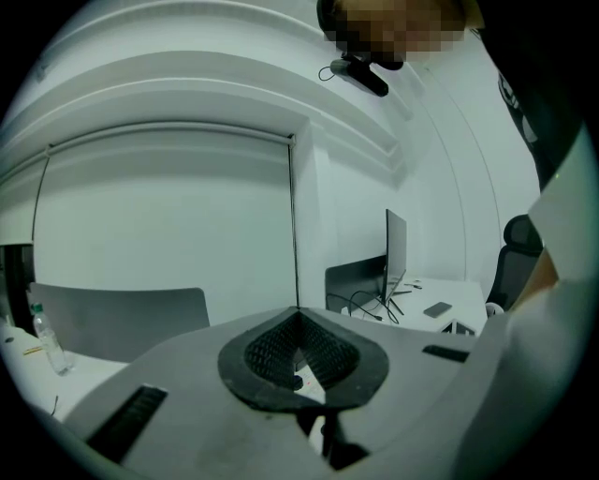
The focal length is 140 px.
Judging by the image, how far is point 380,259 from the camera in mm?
753

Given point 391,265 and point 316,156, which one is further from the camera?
point 316,156

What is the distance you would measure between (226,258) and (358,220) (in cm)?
75.8

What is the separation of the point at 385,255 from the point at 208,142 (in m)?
1.19

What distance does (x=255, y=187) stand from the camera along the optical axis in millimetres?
699

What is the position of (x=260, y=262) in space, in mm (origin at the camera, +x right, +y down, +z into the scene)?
(-192, 117, 689)

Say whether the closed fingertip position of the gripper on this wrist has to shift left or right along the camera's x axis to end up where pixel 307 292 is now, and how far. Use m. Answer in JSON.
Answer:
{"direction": "right", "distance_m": 0.038}

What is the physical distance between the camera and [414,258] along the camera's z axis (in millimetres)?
1065

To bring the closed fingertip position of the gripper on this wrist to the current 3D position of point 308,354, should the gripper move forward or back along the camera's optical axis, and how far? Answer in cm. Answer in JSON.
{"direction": "back", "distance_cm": 2.2}

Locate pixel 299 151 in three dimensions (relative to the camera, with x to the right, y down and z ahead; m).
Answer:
(0.001, -0.513, 0.751)

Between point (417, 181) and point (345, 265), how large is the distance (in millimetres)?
1145

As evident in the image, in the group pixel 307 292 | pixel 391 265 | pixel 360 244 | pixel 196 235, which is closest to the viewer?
pixel 391 265

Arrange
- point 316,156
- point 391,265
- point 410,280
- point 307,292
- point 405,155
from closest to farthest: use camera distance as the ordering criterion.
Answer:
point 391,265 < point 316,156 < point 307,292 < point 410,280 < point 405,155

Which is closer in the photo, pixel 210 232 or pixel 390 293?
pixel 390 293

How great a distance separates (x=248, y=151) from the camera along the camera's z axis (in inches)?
26.91

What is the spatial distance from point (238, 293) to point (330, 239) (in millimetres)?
510

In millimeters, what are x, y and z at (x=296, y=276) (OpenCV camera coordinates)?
(-15, 211, 782)

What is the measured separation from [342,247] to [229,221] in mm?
585

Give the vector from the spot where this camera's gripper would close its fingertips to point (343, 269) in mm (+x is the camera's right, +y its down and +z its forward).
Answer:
(186, 79, 472)

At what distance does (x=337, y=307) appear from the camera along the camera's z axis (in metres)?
0.56

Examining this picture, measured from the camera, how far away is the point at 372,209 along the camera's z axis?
899 mm

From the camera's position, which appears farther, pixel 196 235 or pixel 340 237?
pixel 340 237

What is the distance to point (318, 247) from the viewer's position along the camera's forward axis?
2.074ft

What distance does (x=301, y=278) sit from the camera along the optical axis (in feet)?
2.48

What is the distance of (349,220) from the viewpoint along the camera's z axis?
2.539 ft

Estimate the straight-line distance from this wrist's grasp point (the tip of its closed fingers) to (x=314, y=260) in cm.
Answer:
55.2

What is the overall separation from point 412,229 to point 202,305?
151.2 cm
